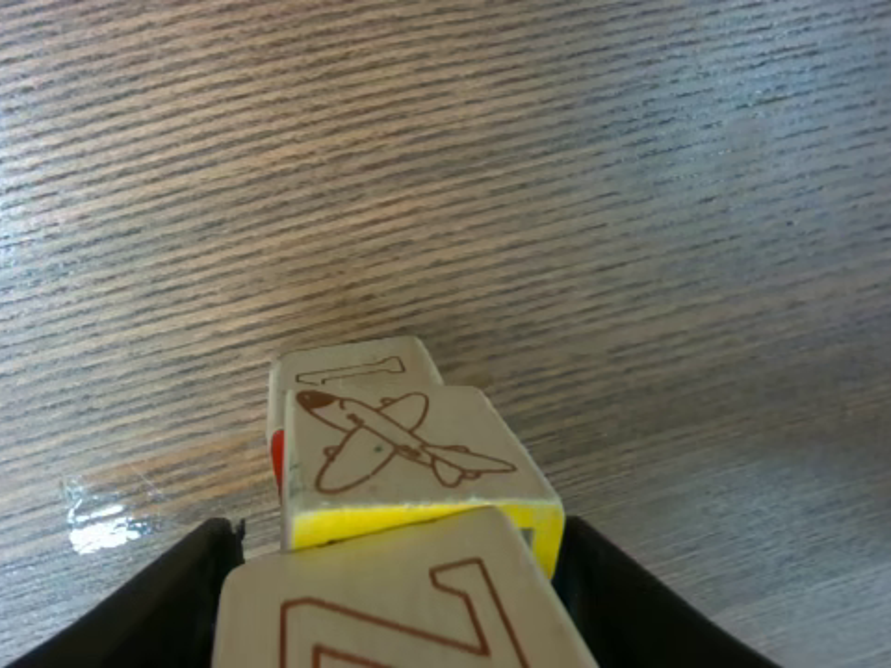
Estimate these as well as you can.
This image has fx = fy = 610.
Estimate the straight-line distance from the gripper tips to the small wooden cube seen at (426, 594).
3 cm.
